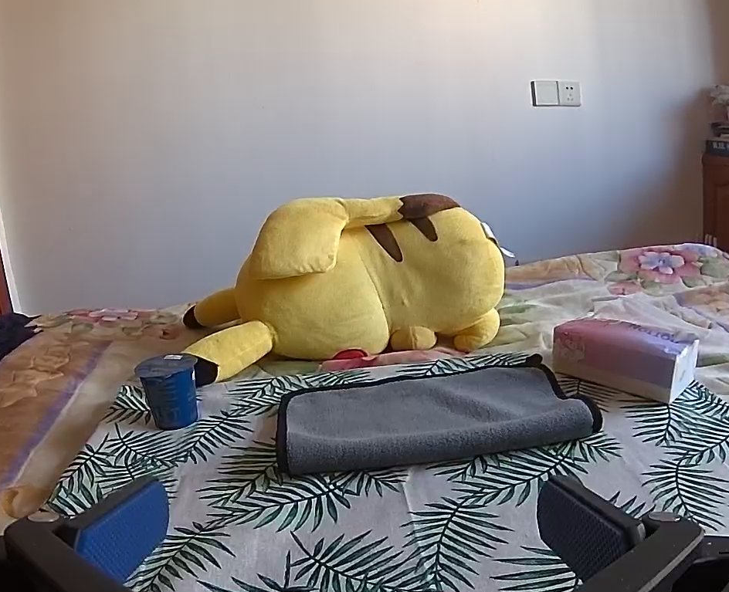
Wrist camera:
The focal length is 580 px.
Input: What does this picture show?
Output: A large yellow plush toy lies on a bed with a floral cover, behind a leaf-print cloth holding a blue cup, a grey towel and a pink-and-white tissue pack, with two gripper jaws in the foreground.
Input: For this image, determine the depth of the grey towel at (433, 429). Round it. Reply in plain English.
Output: It's about 52 cm away.
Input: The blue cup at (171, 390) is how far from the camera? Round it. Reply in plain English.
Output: Estimated at 56 cm.
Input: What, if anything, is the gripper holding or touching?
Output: The gripper is open and isn't holding anything.
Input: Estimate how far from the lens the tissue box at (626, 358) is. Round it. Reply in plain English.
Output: Roughly 57 cm from the viewpoint.
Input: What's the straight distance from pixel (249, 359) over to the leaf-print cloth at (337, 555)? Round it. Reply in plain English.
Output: It comes to 40 cm.
